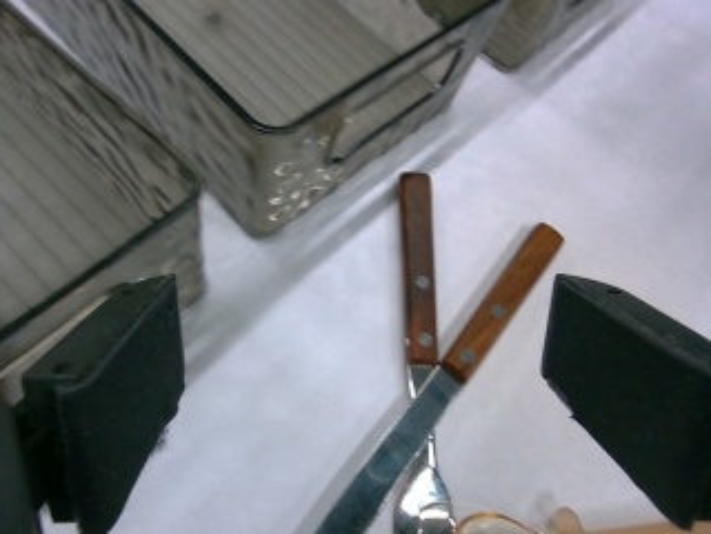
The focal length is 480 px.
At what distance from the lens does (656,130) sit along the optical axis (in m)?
0.31

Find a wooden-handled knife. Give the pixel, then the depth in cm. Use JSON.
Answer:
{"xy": [489, 319], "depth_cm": 21.8}

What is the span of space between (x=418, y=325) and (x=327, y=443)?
0.203ft

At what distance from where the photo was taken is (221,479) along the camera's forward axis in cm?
17.7

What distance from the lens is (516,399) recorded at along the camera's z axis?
216mm

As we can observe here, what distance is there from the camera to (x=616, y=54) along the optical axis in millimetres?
338

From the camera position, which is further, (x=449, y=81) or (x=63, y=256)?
(x=449, y=81)

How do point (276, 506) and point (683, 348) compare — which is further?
point (276, 506)

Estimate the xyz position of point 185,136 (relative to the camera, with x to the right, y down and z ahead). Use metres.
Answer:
(-0.074, -0.056, 0.203)

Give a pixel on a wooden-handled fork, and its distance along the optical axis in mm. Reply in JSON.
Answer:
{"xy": [418, 261], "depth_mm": 224}

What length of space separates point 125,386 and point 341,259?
6.29 inches

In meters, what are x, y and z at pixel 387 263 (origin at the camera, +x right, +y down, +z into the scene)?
(0.015, -0.002, 0.231)

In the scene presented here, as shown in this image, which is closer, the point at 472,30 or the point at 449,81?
the point at 472,30

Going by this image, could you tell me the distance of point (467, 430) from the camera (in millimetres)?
205

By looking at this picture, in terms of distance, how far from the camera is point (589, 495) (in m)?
0.20

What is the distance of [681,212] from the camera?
28.6 cm

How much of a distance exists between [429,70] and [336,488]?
0.605ft

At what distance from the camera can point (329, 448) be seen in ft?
0.62

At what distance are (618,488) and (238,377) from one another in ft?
0.55
